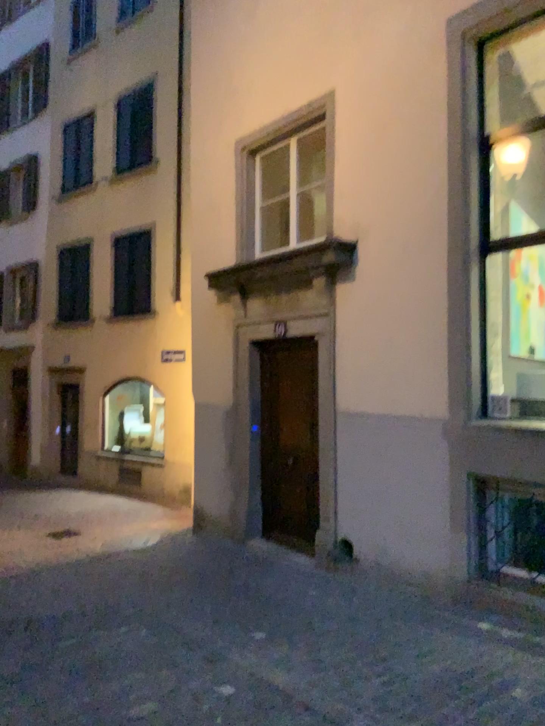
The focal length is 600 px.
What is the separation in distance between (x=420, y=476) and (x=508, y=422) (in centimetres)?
84

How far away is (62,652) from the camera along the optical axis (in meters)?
3.70

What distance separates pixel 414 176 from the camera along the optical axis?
4949 millimetres

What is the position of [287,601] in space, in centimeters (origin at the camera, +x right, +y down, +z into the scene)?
(11, 184, 450)

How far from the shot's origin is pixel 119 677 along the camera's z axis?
10.9ft

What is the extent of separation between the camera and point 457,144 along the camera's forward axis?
467cm

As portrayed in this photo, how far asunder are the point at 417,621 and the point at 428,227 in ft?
9.73

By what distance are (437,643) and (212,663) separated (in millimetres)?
1359

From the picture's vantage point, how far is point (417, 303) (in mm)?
4922

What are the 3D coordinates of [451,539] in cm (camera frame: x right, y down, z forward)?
(141, 144, 472)

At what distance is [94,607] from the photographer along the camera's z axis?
4516 millimetres

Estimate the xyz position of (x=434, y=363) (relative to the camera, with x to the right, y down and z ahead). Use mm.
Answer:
(1304, 64, 4824)

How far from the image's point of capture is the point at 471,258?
463cm

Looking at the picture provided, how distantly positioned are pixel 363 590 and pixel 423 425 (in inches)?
53.9

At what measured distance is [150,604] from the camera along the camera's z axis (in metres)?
4.55

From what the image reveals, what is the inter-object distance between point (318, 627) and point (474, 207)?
3264 millimetres

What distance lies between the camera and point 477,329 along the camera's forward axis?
183 inches
